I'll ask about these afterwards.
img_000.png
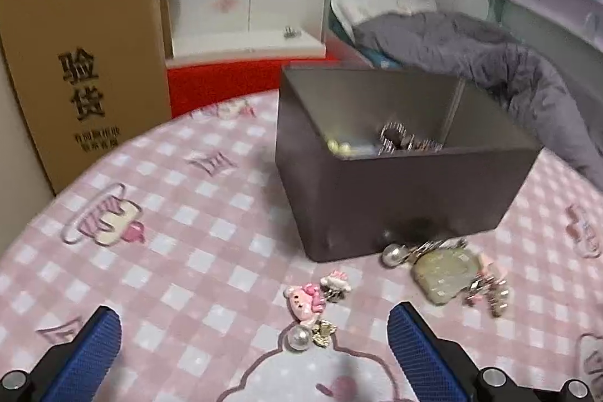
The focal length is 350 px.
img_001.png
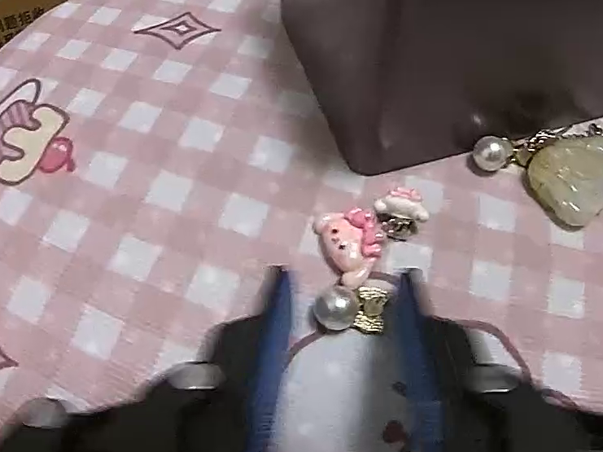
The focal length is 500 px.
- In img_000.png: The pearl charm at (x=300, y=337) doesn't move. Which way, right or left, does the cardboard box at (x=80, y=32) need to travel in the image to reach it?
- right
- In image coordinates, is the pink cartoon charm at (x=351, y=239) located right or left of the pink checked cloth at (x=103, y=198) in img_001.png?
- right
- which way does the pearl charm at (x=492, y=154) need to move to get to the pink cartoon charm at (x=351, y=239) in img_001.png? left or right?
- left
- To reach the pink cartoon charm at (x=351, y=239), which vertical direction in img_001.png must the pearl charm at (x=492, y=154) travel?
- down
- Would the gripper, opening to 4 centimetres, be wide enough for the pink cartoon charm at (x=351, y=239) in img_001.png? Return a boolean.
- true
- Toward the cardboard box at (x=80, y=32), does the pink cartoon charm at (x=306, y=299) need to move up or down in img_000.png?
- up
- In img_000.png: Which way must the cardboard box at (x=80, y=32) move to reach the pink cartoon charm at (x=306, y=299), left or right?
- right
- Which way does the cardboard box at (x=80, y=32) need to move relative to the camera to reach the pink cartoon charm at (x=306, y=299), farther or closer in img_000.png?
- closer
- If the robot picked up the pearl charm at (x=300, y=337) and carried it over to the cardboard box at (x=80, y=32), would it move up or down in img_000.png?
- up
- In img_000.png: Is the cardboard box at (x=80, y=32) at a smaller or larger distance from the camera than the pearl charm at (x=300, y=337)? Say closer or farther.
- farther
